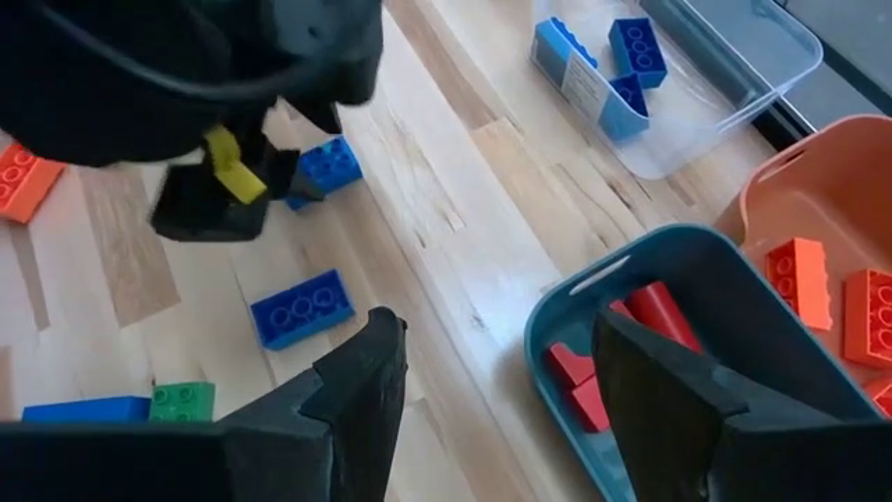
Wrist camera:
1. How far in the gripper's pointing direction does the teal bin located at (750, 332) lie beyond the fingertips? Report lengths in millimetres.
about 151 millimetres
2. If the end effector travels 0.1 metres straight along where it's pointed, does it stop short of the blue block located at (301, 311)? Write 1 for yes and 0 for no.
1
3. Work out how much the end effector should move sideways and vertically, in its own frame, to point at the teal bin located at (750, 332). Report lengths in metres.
right by 0.17 metres, down by 0.09 metres
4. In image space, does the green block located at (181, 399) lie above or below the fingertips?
below
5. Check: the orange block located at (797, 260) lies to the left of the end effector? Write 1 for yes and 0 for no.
0
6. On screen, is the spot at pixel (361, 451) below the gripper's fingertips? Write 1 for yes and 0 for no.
1
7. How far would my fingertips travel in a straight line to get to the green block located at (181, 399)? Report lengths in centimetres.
about 27 centimetres
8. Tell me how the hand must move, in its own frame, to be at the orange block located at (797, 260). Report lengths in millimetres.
right by 228 millimetres, down by 57 millimetres, forward by 195 millimetres
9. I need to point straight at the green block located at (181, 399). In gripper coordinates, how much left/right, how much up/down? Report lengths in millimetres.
left by 187 millimetres, down by 134 millimetres
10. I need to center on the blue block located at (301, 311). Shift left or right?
left
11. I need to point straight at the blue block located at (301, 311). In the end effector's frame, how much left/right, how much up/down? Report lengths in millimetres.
left by 117 millimetres, down by 93 millimetres
